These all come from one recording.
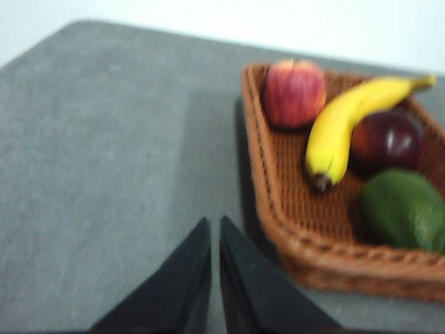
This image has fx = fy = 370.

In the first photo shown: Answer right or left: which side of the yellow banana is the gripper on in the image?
Left.
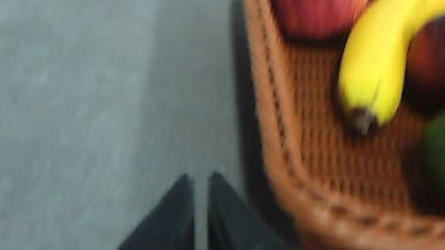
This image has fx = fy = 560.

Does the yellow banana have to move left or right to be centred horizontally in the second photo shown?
Left.
